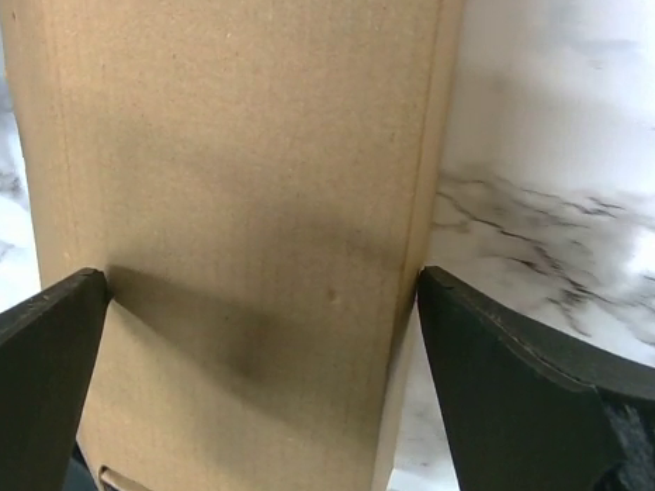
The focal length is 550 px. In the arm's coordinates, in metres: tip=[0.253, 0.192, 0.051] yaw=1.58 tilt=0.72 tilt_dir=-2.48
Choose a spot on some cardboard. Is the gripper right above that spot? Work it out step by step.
Cardboard: at (229, 55)
Going straight down, the gripper lands at: (259, 278)
Error right in the picture: about 0.007 m (as if seen from straight overhead; perspective puts the point's pixel left of the landing spot)
Error up in the picture: about 0.059 m
Picture right, in the arm's axes = (cos(yaw), sin(yaw)) = (cos(1.58), sin(1.58)) = (-0.009, 1.000)
Picture up, in the arm's axes = (-sin(yaw), cos(yaw)) = (-1.000, -0.009)
Move = error right * picture right + error up * picture up = 0.007 * (-0.009, 1.000) + 0.059 * (-1.000, -0.009) = (-0.059, 0.006) m
Goal = tip + move = (0.253, 0.192) + (-0.059, 0.006) = (0.194, 0.198) m
Length of the move = sqrt((-0.059)^2 + 0.006^2) = 0.059 m
Lined up (within 0.02 m)? 0.059 >= 0.02, so no
